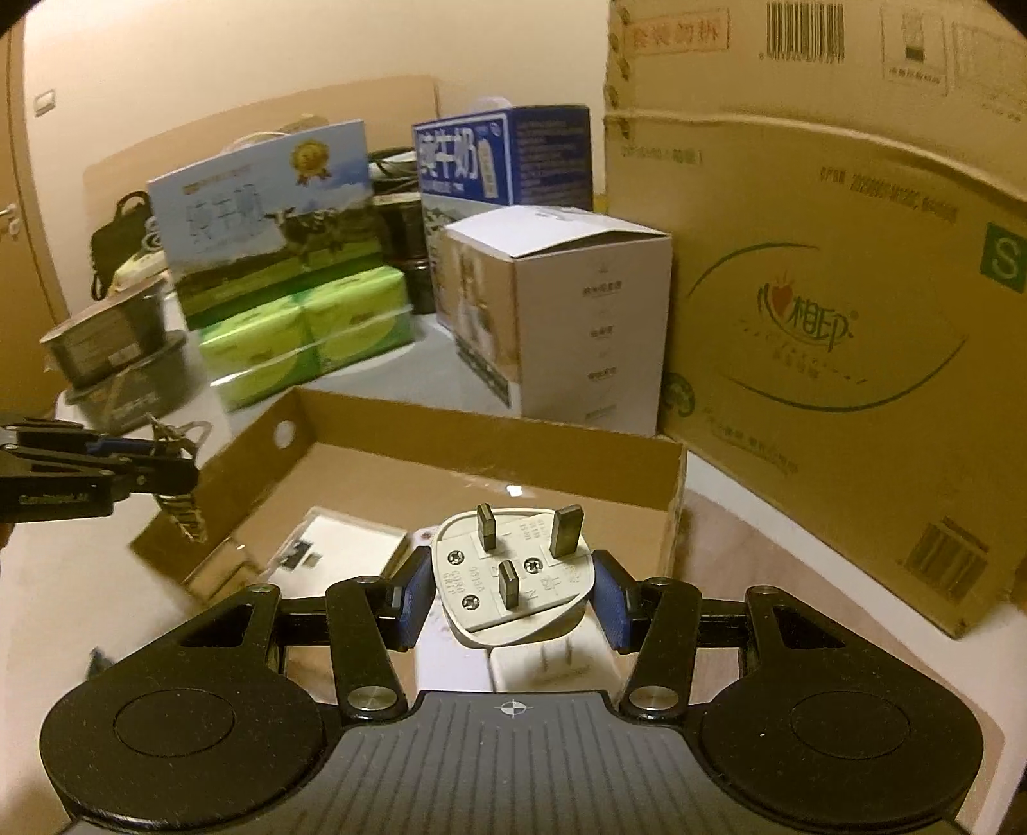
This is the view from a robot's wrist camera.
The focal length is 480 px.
[request] For this image, determine the depth of the white three-pin plug adapter at [514, 579].
1. 11.5 centimeters
2. 5.2 centimeters
3. 3.4 centimeters
4. 7.7 centimeters
[reply] 1.
[request] How far should the jaws open to grab the white three-pin plug adapter at [514, 579]?
1. 4.3 centimeters
2. 8.7 centimeters
3. 6.1 centimeters
4. 3.0 centimeters
[reply] 1.
[request] How much distance separates the camera from the flat white card at [347, 543]?
1. 11.0 centimeters
2. 19.1 centimeters
3. 33.3 centimeters
[reply] 3.
